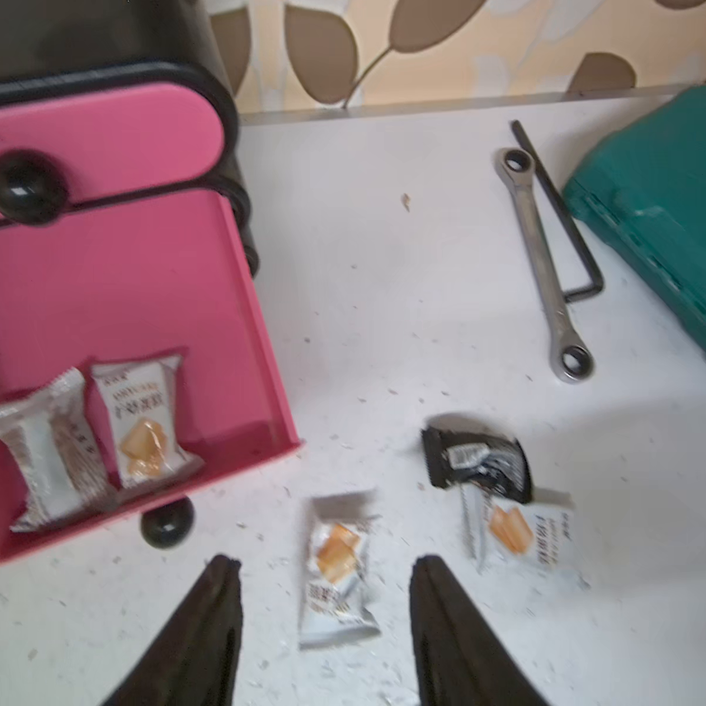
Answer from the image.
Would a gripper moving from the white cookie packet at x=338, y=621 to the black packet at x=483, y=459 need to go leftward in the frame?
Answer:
no
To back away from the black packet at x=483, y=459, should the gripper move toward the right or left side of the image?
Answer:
left
